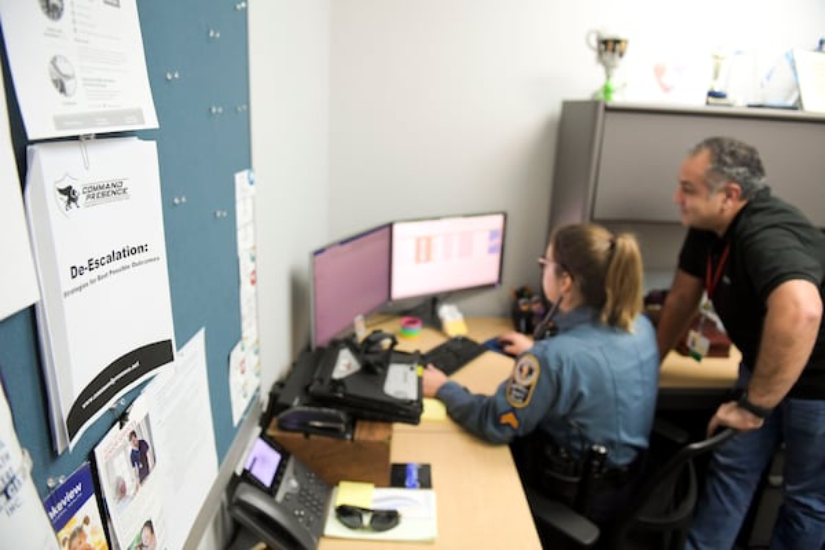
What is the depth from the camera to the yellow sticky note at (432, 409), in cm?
169.7
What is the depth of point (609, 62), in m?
2.12
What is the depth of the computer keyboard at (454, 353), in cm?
210.2
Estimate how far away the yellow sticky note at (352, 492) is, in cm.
136.9
